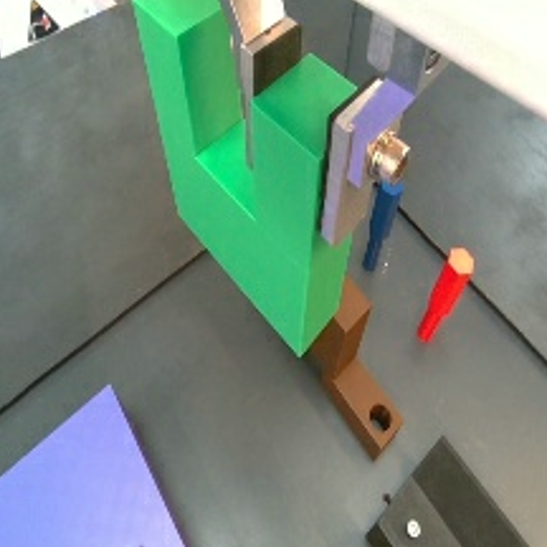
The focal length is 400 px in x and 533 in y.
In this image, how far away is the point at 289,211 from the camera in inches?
6.05

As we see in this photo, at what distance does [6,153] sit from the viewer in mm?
354

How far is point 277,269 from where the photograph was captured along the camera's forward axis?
0.601 ft

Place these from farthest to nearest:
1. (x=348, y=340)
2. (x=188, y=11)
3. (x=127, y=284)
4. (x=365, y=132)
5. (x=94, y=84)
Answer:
(x=127, y=284) → (x=94, y=84) → (x=348, y=340) → (x=188, y=11) → (x=365, y=132)

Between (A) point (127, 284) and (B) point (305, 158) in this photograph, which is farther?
(A) point (127, 284)

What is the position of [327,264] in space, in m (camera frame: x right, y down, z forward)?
(0.024, -0.003, 0.177)

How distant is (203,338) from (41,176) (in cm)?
19.2

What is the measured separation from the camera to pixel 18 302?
1.208 feet

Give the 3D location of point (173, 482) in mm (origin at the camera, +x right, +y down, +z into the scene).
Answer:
(-88, 138, 352)

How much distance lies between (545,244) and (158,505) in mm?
406

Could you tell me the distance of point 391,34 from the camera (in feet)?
0.342

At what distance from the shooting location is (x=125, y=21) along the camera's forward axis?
38.7cm

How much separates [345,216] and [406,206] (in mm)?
370

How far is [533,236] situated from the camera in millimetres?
403

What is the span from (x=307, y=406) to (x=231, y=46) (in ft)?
0.896

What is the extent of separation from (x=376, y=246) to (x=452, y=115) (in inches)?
5.82

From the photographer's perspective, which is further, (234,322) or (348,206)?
(234,322)

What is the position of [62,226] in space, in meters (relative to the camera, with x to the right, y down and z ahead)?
(-0.203, -0.034, 0.380)

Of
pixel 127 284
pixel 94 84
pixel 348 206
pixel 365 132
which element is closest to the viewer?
pixel 365 132

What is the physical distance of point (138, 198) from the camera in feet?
1.347

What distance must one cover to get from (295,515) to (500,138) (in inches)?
13.84

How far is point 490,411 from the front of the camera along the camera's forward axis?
0.384 meters

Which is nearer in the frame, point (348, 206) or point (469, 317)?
point (348, 206)
